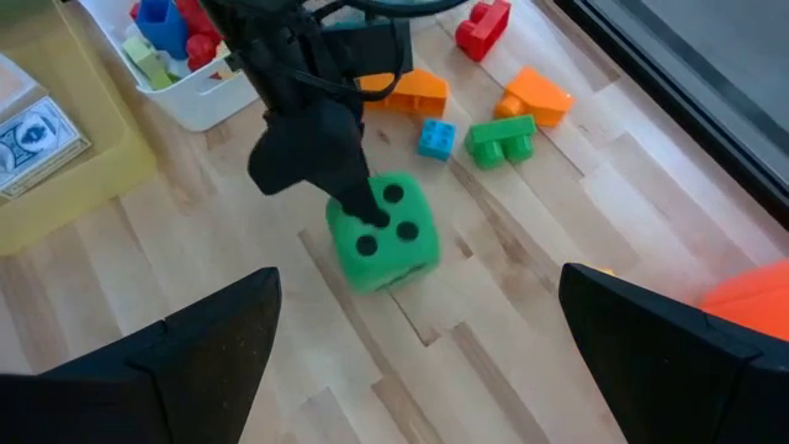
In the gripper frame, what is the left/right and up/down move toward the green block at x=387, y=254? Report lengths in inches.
Move 0.6 inches left and 3.0 inches down.
